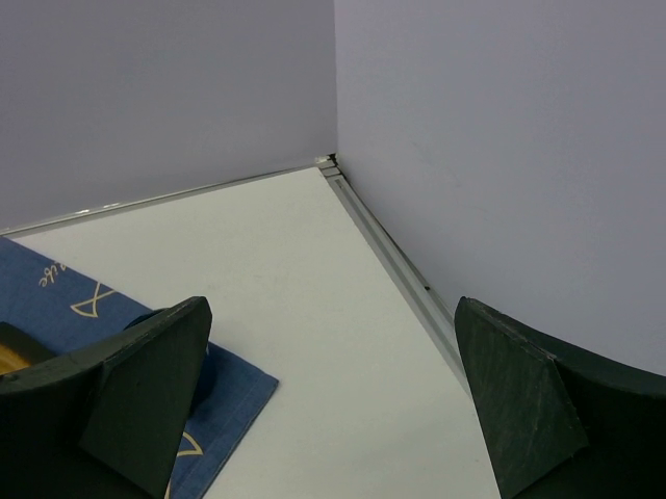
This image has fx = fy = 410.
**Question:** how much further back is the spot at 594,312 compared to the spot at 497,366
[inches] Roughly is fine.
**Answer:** About 9 inches

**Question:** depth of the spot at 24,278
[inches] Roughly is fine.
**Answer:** About 24 inches

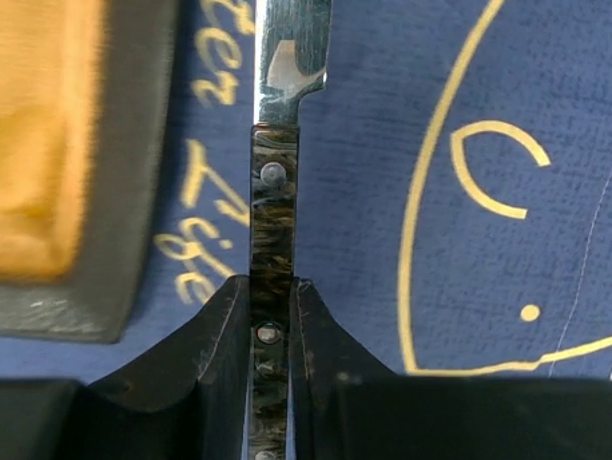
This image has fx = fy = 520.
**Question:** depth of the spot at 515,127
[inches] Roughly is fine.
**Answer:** About 7 inches

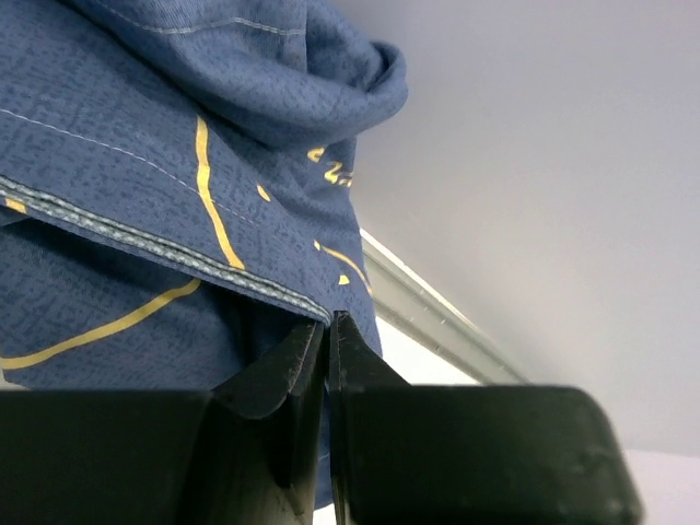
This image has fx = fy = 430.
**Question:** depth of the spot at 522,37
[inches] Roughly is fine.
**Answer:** About 6 inches

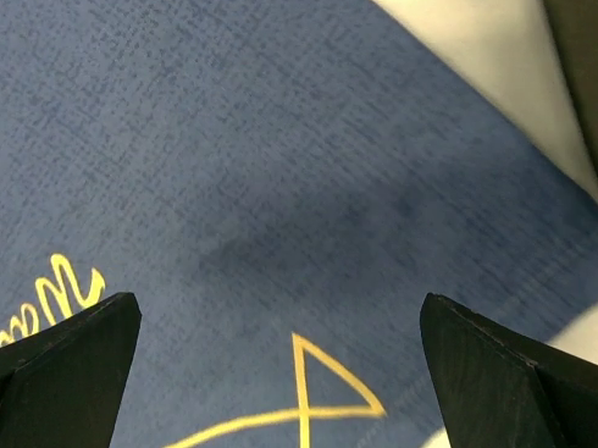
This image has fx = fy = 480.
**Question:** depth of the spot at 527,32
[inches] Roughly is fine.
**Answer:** About 6 inches

